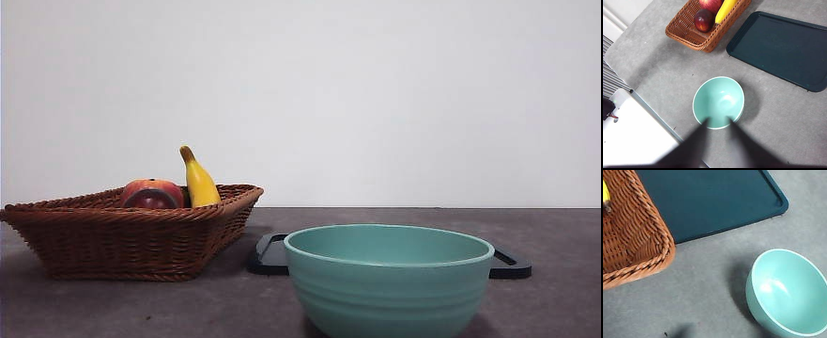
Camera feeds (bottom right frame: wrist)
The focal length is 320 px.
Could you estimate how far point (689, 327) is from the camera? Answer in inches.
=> 15.2 in
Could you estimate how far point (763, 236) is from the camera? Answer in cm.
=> 51.6 cm
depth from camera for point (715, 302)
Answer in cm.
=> 41.8 cm
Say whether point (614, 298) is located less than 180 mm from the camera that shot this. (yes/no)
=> no
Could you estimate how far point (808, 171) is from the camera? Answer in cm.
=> 66.7 cm
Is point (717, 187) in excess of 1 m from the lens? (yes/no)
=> no
